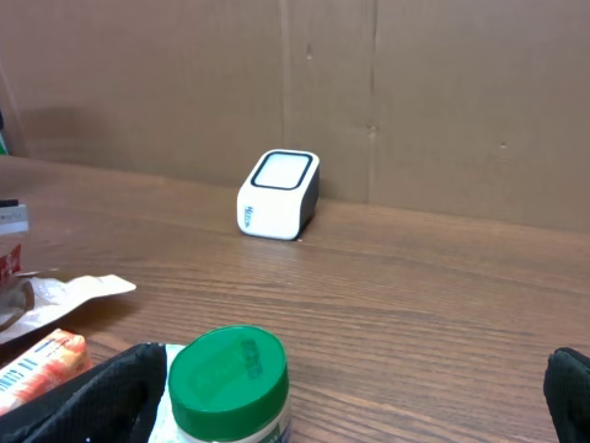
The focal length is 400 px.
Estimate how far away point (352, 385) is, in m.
0.318
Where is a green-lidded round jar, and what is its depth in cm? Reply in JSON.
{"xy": [228, 373], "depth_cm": 22.3}
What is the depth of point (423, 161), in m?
0.600
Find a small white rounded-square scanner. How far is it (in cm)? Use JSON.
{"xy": [279, 191], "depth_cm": 52.4}
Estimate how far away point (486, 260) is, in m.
0.500
